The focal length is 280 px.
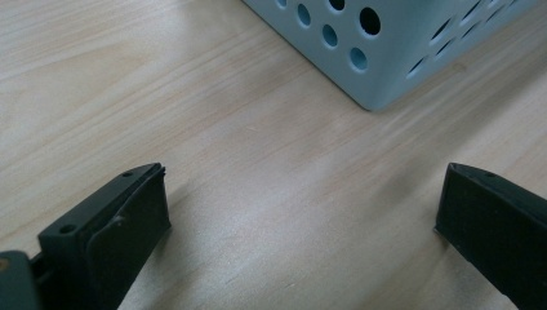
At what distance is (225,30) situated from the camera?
17.6 cm

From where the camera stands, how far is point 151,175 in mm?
83

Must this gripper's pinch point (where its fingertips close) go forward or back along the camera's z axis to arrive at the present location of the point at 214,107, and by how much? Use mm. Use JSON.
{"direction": "forward", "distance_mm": 37}

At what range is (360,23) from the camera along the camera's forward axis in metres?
0.121

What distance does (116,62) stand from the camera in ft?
0.538

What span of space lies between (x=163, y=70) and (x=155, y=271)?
109mm

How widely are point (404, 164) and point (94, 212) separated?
12.9cm

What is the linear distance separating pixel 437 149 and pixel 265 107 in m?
0.092

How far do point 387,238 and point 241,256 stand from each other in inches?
2.51

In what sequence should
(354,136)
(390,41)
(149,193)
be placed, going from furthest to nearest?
(354,136) > (390,41) > (149,193)

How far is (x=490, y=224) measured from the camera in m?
0.076

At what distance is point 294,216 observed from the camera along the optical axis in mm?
126

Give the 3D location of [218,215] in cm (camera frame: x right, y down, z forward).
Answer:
(-2.5, 2.7, 12.6)

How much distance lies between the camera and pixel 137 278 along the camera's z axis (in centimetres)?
11.1

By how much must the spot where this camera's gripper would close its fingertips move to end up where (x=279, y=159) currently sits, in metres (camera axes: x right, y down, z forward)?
(-0.007, -0.005, 0.024)

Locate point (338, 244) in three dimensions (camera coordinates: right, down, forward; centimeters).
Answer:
(2.8, 3.9, 12.1)

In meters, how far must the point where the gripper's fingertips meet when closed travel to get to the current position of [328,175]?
0.027

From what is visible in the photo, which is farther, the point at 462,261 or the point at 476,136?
the point at 476,136

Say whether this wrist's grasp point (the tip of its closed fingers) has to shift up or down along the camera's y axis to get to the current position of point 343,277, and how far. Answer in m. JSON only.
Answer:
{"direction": "down", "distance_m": 0.043}

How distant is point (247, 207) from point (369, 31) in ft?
0.313

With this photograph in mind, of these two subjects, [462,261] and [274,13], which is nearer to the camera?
[462,261]

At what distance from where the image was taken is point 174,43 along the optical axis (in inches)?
6.74

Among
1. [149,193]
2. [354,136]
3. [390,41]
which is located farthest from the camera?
[354,136]

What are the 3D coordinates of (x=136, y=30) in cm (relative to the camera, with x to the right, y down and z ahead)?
(-8.7, -7.9, 17.6)

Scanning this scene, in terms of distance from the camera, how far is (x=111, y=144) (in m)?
0.141

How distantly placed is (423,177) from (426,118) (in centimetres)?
3.5
